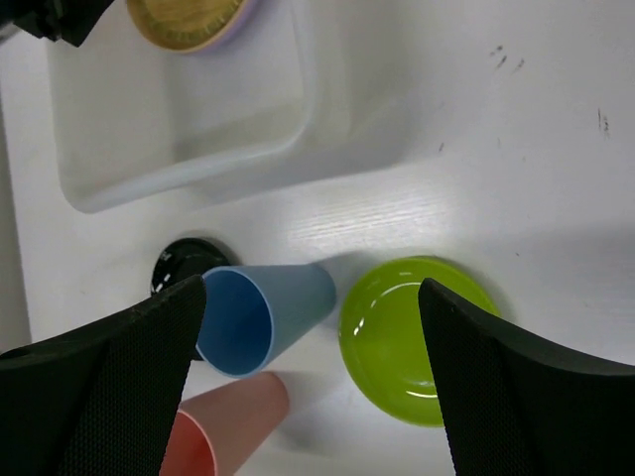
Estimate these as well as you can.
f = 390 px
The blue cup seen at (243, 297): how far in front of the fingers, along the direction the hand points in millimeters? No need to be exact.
Along where the gripper points, the separation between its tips and the blue cup seen at (243, 297) is 106mm.
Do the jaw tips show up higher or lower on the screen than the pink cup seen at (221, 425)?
In the picture, the jaw tips appear higher than the pink cup seen at (221, 425).
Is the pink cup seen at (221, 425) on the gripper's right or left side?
To bring the tool in line with the pink cup seen at (221, 425), nudge it left.
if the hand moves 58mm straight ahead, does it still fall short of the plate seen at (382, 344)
yes
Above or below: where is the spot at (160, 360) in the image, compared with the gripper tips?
The spot at (160, 360) appears below the gripper tips in the image.
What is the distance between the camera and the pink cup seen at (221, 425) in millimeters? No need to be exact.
Relative to the camera, the pink cup seen at (221, 425) sits at a depth of 335mm.
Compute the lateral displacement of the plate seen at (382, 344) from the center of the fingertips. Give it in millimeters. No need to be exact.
The lateral offset of the plate seen at (382, 344) from the gripper fingertips is 59mm to the right.
